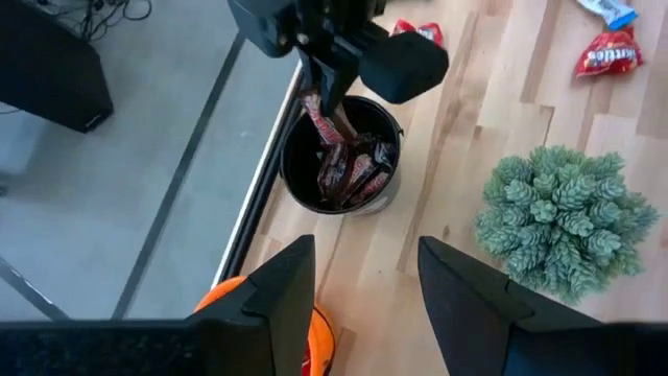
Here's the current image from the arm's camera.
To reach the orange bucket located at column 318, row 339, the hand has to go left.
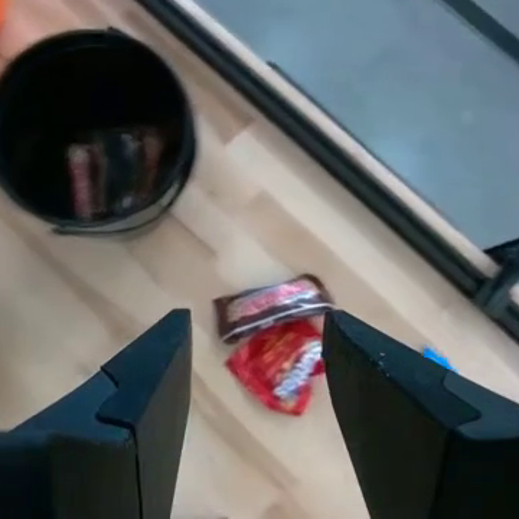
To reach the red sweet located at column 274, row 339, the hand has to go right.
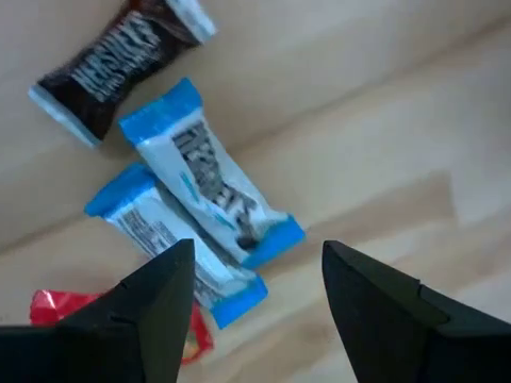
To reach the dark brown bar located at column 114, row 66, the hand has to go left.
